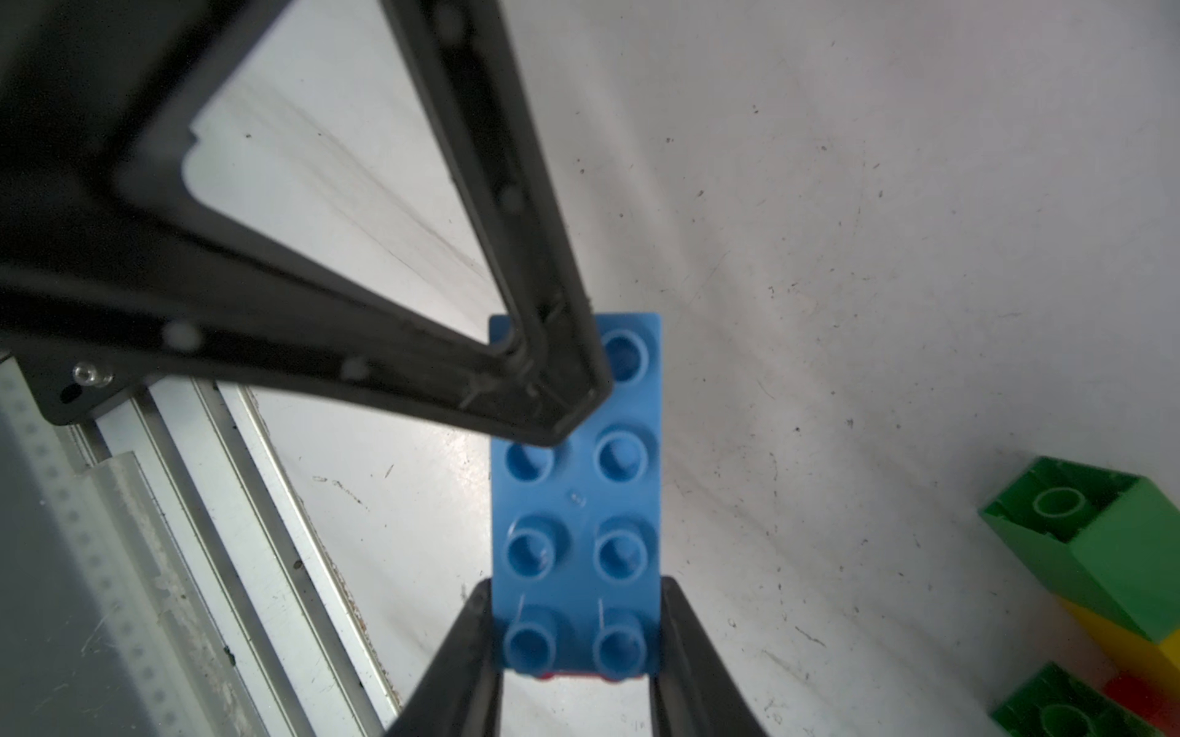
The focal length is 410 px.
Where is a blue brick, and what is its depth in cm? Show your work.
Position in the image: (575, 497)
Edges: (492, 495), (659, 497)
Span in pixels = √((659 - 492)² + (497 - 495)²) = 167 px
Real span ≈ 3.0 cm
Depth = focal length · real span / span in pixels = 410 · 3.0 / 167 = 7.4 cm
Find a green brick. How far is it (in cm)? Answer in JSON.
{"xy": [1054, 707], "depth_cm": 15.0}
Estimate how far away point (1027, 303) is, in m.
0.159
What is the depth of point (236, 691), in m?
0.183
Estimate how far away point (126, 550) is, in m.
0.185
